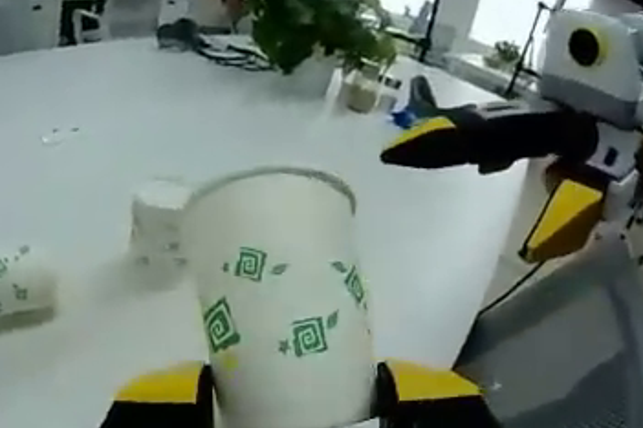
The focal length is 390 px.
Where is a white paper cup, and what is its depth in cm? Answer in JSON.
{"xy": [268, 231], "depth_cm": 11.4}
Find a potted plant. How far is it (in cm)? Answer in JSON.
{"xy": [312, 28], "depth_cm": 80.2}
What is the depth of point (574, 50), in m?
0.181
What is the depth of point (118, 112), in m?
0.640
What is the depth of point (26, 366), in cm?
22.1
